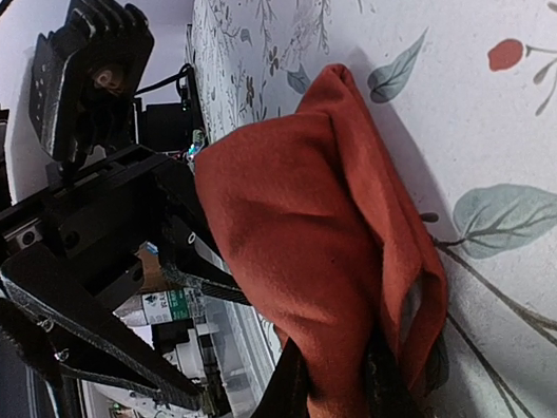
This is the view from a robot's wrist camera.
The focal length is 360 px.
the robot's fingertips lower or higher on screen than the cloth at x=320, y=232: Lower.
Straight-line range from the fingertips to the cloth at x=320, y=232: 4cm.
